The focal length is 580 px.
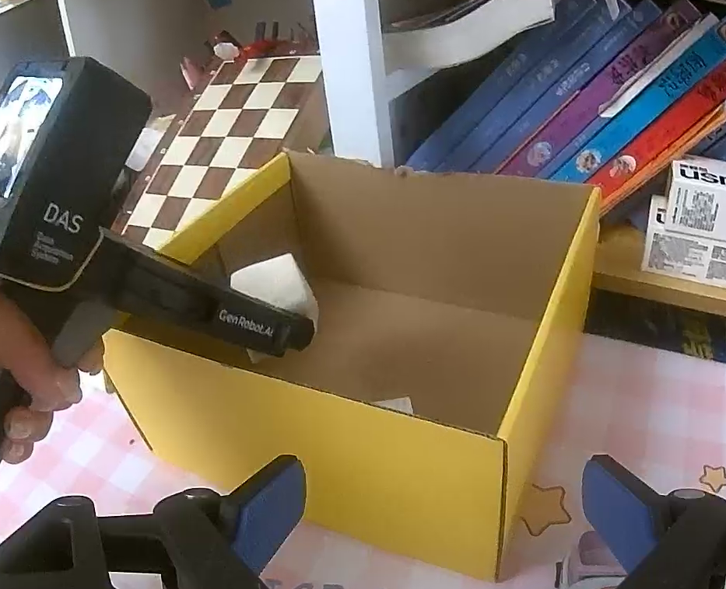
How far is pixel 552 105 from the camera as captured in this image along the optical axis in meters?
0.414

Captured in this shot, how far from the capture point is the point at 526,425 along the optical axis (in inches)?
8.94

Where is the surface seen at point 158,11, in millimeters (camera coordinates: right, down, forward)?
(-287, -382, 686)

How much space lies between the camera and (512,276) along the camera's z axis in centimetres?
40.4

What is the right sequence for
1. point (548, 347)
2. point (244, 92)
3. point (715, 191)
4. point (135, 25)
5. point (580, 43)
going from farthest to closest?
point (135, 25) > point (244, 92) > point (580, 43) > point (715, 191) > point (548, 347)

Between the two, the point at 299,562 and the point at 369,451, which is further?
the point at 299,562

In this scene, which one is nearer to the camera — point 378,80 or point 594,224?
point 594,224

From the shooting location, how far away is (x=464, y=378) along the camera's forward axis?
0.387 m

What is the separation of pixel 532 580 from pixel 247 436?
6.33 inches

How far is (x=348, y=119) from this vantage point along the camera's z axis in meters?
0.401

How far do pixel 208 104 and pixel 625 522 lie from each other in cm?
50.2

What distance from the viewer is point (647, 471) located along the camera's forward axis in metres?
0.299

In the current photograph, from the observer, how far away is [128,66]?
0.669 m

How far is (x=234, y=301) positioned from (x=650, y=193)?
333 millimetres

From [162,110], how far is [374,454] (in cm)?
62.4

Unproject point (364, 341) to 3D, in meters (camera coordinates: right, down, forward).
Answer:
(0.001, 0.035, 0.429)

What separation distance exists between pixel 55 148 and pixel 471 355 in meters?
0.311

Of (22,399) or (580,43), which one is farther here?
(580,43)

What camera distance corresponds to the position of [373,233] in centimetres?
44.0

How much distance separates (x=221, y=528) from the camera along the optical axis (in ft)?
0.300

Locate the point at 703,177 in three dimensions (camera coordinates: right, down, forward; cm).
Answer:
(22.5, -8.2, 33.5)

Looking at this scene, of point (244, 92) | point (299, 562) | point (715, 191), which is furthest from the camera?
point (244, 92)

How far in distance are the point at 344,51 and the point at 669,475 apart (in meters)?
0.342
